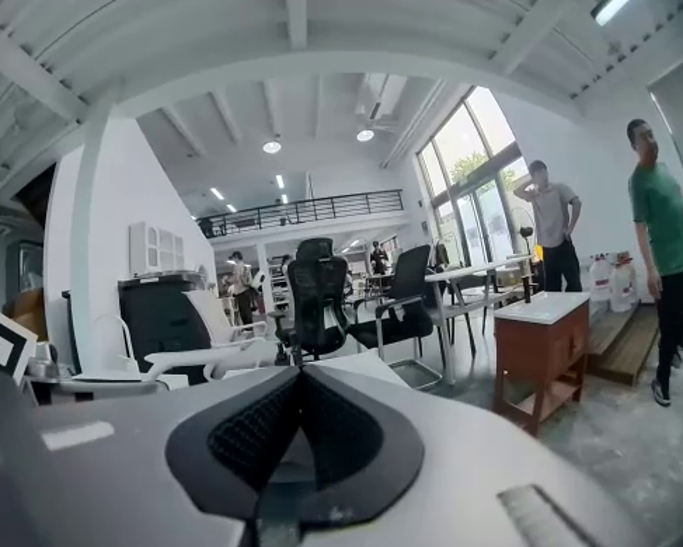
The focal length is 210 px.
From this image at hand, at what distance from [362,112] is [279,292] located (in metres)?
5.884

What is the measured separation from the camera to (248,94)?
12.970 feet

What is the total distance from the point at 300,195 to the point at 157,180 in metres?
4.382

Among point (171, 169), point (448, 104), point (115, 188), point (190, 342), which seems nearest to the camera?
point (190, 342)

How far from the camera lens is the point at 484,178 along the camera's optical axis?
156.08 inches

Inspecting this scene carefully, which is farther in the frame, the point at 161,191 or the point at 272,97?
the point at 272,97

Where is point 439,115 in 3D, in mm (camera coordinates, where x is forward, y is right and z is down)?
(4358, 2597, -3813)

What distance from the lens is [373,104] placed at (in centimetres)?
409.1

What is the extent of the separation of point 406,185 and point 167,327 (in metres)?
7.021

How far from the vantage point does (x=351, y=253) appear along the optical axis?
6702 millimetres

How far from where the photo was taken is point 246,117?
14.899 ft

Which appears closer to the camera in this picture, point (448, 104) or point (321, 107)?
point (448, 104)

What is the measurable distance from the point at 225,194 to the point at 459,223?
261.02 inches

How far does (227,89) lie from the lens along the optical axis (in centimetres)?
360.0

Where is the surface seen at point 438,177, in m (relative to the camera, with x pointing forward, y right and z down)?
(5.418, 2.751, -2.590)

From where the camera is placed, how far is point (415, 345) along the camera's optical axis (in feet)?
5.824

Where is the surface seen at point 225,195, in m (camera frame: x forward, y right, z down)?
(5.533, -3.508, -2.399)

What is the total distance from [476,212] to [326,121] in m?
4.650

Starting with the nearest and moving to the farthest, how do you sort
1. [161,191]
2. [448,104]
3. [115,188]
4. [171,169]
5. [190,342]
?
[190,342] < [115,188] < [161,191] < [448,104] < [171,169]

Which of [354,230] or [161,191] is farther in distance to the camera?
[354,230]

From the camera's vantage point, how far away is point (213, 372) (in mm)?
970

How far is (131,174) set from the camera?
1.756 m

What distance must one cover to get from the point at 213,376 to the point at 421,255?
1496mm
